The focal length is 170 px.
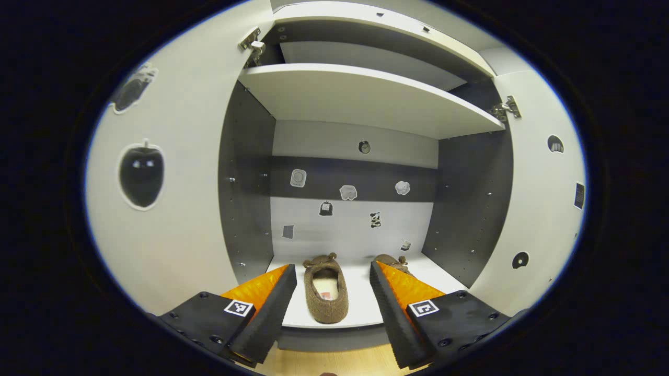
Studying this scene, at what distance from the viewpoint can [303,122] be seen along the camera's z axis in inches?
16.46

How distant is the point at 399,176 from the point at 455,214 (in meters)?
0.217

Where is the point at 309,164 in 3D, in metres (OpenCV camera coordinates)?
(-0.067, -0.081, 0.439)

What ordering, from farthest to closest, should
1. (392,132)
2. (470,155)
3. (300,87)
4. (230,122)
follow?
(392,132) → (470,155) → (300,87) → (230,122)

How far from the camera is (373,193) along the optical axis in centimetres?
47.6

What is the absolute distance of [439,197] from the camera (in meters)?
0.468

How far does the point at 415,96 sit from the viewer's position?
21.7 centimetres

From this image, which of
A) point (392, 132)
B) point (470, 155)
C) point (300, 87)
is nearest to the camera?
point (300, 87)

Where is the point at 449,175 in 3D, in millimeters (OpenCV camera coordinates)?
(353, -54, 421)

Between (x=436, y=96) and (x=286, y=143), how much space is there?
0.374 meters

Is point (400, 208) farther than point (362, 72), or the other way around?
point (400, 208)

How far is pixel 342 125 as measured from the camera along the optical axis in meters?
0.433

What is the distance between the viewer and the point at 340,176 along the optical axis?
45.6 cm

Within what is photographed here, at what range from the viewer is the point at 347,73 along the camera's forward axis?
0.177 metres

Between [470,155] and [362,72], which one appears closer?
[362,72]

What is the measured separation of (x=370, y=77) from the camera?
0.182 m

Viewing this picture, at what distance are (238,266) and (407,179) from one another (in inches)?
19.64

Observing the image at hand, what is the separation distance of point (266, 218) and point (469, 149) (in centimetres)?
58.5

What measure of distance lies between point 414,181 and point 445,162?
130 mm

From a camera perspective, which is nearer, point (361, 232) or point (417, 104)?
point (417, 104)

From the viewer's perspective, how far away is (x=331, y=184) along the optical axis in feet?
1.501

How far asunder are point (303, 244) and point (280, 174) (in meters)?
0.246

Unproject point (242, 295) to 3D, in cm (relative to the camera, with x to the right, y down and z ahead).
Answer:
(-6.3, 8.2, 8.0)
